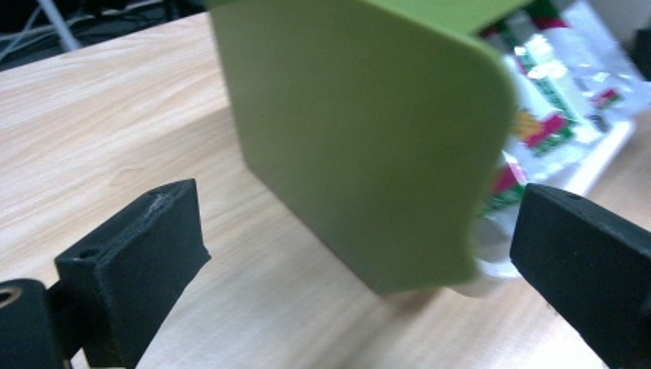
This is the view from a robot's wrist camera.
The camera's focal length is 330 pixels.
Ranking point 364,66 and point 129,180 by depth, the farther comes out as point 129,180.
Checking point 122,29 against point 367,176, the farther from the camera turns out to be point 122,29.
In camera coordinates, point 77,79 has a depth of 0.283m.
distance from point 364,66 to point 287,311 is roughly 0.118m
The vector from point 129,180 to point 77,79 has a length of 0.144m.
The distance between the camera and point 125,126 comes out to 0.243m.
Measured from the camera, point 287,311 is 0.159m away.
